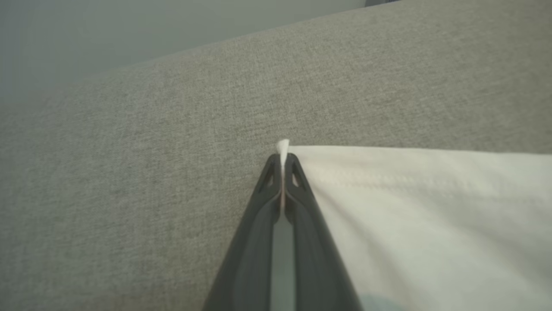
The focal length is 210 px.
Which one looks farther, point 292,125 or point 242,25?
point 242,25

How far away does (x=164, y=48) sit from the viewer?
15.80 inches

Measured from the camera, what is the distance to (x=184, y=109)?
4.45 inches

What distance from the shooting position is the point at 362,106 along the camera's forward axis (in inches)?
3.97

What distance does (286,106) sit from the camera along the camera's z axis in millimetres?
107

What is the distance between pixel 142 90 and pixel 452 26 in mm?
192

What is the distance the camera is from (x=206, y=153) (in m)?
0.10

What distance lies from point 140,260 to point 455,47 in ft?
0.62

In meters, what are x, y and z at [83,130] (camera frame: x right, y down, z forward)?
(-0.111, -0.010, 0.116)

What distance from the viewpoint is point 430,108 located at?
3.80 inches

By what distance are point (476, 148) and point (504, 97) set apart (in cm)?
3.4

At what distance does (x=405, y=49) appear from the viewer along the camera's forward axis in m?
0.12

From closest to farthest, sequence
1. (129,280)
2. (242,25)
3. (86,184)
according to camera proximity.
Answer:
(129,280) < (86,184) < (242,25)

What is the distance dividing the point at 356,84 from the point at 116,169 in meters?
0.13

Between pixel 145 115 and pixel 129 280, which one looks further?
pixel 145 115

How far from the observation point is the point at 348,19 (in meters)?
0.14

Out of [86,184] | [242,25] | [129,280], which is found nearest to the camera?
[129,280]

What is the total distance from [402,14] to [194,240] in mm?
176

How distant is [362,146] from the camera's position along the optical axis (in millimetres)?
93

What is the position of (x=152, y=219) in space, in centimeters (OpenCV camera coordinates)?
(-5.4, 3.1, 8.9)

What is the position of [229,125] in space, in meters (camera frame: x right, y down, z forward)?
(-0.023, -0.011, 0.105)

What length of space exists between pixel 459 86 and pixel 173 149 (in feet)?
0.48

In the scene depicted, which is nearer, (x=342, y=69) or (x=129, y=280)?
(x=129, y=280)
